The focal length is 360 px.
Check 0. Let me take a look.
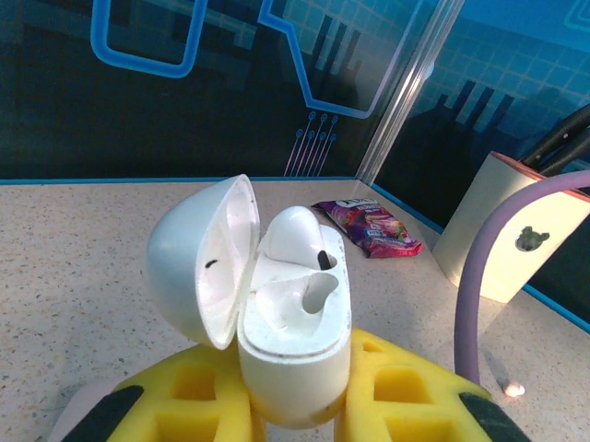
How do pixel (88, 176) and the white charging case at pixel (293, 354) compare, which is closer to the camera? That's the white charging case at pixel (293, 354).
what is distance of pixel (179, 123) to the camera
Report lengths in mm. Around 535 millimetres.
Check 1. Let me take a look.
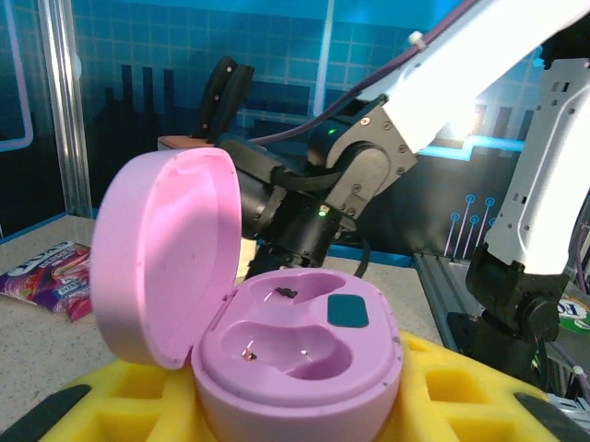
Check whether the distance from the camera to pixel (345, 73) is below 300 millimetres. No.
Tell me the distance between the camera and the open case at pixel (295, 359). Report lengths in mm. The camera is 69 millimetres from the open case at pixel (295, 359).
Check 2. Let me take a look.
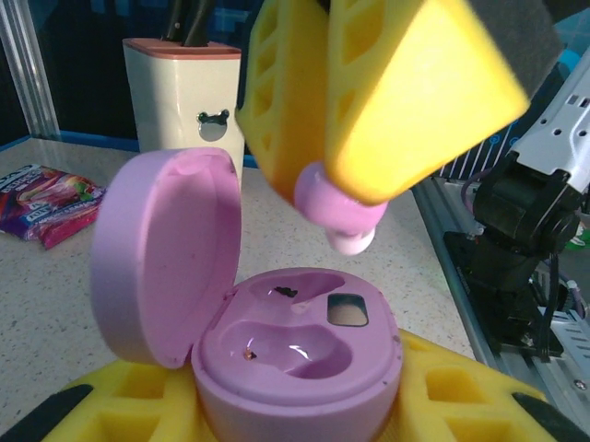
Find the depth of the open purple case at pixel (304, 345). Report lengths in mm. It's roughly 70 millimetres from the lens.
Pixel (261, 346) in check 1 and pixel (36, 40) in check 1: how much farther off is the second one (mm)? 571 millimetres more distance.
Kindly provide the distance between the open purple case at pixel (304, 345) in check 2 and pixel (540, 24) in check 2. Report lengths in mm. Just about 85 millimetres.
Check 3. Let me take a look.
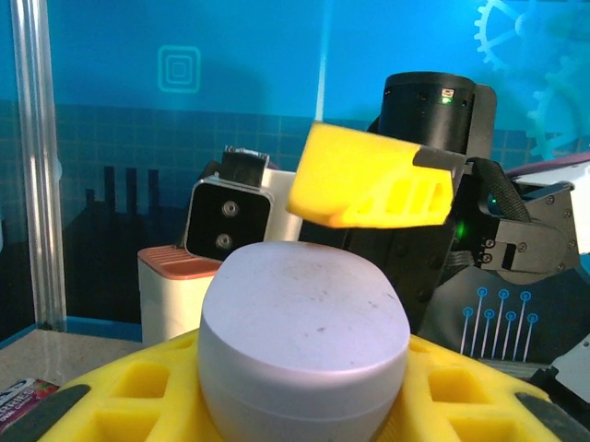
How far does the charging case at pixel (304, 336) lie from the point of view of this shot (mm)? About 57 millimetres.
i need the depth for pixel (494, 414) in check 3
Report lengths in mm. The camera is 55 millimetres from pixel (494, 414) in check 3.
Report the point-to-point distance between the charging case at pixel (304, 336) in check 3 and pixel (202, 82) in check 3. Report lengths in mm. Roughly 630 millimetres.
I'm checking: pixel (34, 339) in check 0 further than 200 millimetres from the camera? Yes.
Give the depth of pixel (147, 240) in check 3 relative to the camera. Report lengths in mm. Pixel (147, 240) in check 3 sits about 675 millimetres away.
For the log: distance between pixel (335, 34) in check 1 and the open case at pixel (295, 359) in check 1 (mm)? The distance is about 653 millimetres.
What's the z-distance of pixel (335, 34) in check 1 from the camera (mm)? Close to 617 millimetres.
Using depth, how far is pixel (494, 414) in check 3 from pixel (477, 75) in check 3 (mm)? About 629 millimetres apart.
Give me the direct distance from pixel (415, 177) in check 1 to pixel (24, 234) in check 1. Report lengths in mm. 720 millimetres
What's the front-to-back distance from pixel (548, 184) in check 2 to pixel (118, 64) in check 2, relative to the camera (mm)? Roughly 330 millimetres.
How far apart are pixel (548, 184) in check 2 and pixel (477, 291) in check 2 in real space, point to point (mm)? Estimated: 141 millimetres.
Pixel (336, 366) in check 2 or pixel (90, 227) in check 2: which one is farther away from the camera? pixel (90, 227) in check 2
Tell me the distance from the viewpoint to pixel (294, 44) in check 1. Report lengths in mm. 631 millimetres, roughly.
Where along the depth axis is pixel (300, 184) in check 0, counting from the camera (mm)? Somewhere near 722 millimetres.
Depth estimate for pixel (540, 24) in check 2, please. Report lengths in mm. Roughly 77 millimetres.
